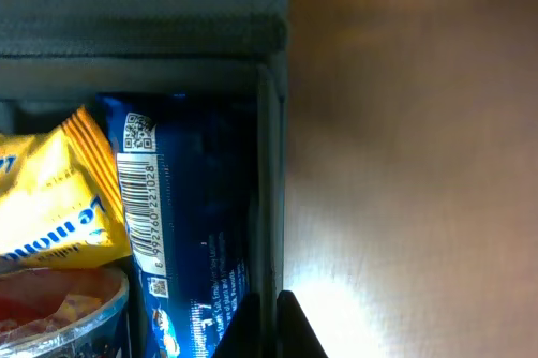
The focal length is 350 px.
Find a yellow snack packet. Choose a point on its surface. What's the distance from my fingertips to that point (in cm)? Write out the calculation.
Where the fingertips would meet: pixel (262, 319), depth ≈ 9.5 cm
Yellow snack packet: pixel (23, 199), depth ≈ 11.5 cm
Forward = object depth - fingertip depth = 11.5 - 9.5 = 2.0 cm
Right of the fingertips ≈ -8.0 cm
Down from the fingertips ≈ -3.2 cm
Total distance = √(forward² + right² + down²) = √(2.0² + (-8.0)² + (-3.2)²) = 8.8 cm
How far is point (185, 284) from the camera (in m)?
0.10
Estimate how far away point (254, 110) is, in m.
0.11
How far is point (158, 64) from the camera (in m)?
0.12
